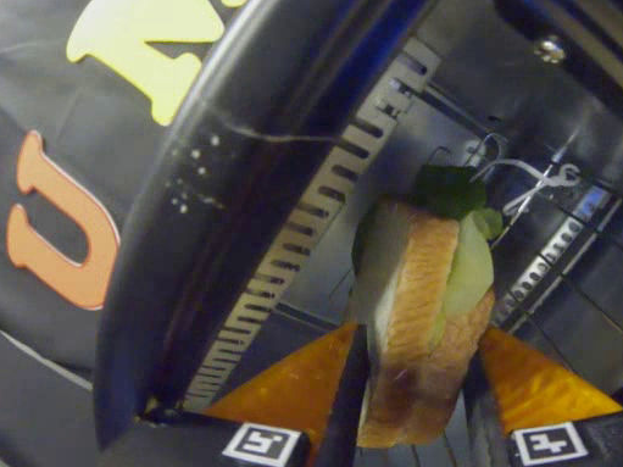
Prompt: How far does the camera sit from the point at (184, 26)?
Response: 49.0 cm or so.

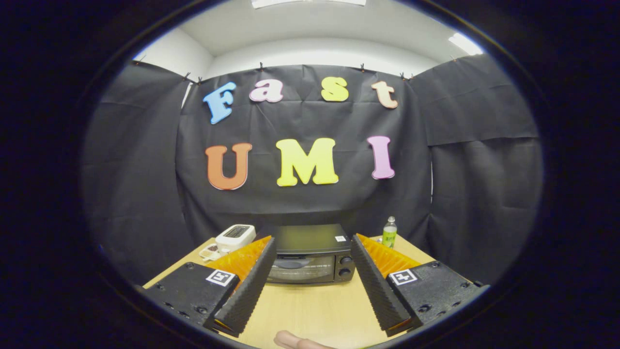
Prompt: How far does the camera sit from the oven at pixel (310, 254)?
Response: 40.1 cm or so.

